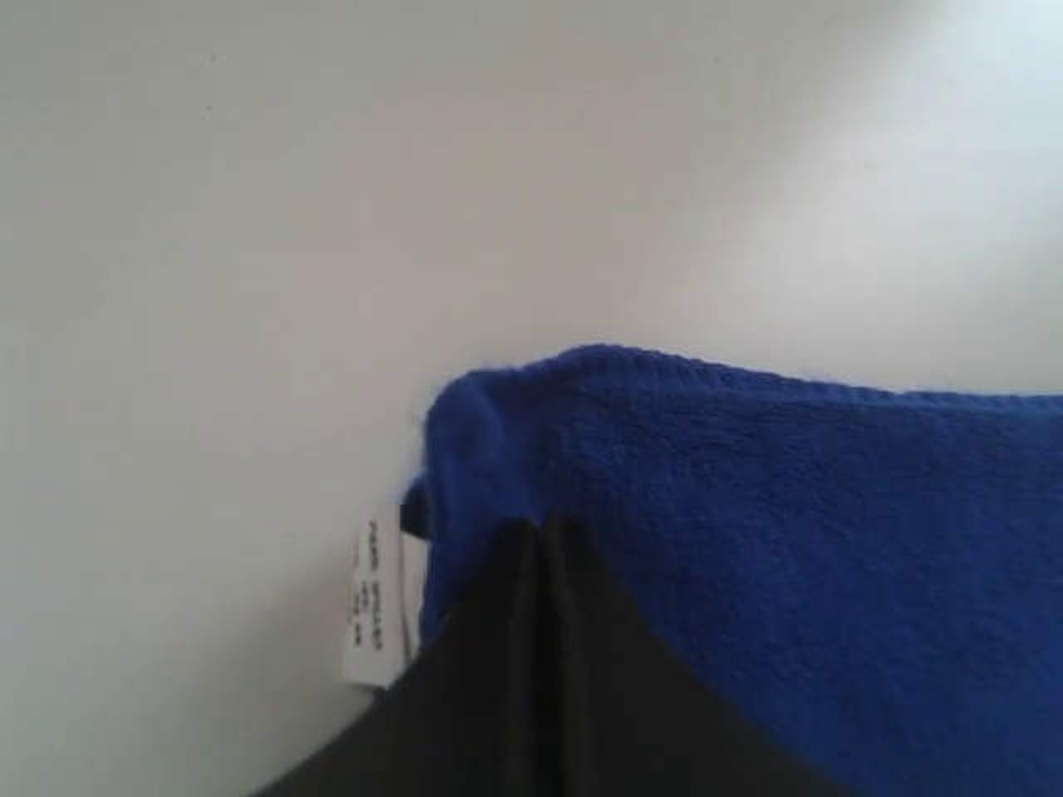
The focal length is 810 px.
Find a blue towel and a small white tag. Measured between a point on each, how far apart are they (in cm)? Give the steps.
Blue towel: at (842, 552), depth: about 14.9 cm
Small white tag: at (374, 646), depth: about 13.5 cm
Difference in the image plane: about 8.3 cm
Depth difference = 14.9 - 13.5 = 1.4 cm
Straight-line distance = sqrt(difference in the image plane^2 + depth difference^2) = sqrt(8.3^2 + 1.4^2) = 8.4 cm
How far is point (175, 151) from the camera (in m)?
0.174
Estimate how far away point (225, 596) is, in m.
0.140
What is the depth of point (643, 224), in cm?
19.1
